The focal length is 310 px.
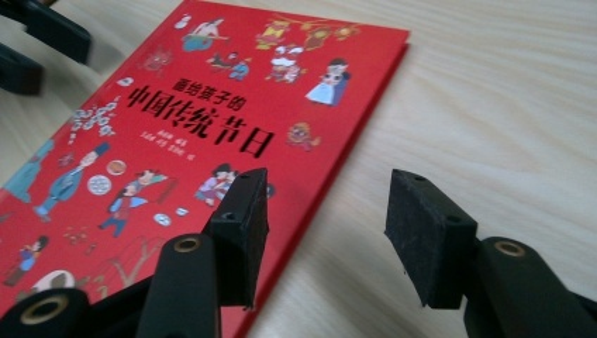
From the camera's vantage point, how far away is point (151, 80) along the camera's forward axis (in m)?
0.188

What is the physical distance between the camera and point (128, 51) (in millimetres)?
229

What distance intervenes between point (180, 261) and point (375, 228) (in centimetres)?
8.3

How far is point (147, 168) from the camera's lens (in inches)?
6.07

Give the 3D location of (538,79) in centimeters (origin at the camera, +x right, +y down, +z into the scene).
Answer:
(10.8, -4.1, 13.6)

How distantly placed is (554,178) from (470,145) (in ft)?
0.101

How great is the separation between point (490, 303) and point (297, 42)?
6.03 inches

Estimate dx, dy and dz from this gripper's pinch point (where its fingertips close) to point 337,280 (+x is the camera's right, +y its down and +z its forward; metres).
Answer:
(0.006, 0.034, 0.005)

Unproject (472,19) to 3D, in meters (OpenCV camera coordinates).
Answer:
(0.093, -0.081, 0.162)

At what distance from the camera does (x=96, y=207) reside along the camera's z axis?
15.0cm

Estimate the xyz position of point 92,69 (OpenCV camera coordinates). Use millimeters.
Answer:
(-155, -76, 230)

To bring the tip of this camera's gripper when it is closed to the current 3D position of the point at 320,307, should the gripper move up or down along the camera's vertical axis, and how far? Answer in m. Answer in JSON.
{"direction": "down", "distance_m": 0.044}

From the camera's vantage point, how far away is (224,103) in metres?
0.162

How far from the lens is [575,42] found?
0.459ft

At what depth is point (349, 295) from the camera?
0.374 feet

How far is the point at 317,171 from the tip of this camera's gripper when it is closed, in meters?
0.019

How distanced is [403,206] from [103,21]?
298mm

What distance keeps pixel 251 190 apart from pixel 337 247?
0.056 meters

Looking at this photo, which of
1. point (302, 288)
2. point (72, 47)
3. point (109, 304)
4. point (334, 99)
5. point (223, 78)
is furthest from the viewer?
point (72, 47)

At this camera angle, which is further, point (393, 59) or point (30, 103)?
point (30, 103)

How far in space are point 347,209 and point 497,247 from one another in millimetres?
70

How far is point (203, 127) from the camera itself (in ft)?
0.519

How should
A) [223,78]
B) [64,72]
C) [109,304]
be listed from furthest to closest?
[64,72]
[223,78]
[109,304]

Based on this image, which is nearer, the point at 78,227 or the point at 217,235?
the point at 217,235

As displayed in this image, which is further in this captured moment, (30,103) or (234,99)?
(30,103)

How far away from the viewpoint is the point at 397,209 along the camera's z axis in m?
0.087

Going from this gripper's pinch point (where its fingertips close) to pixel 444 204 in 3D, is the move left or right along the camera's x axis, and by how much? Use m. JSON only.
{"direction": "right", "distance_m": 0.025}
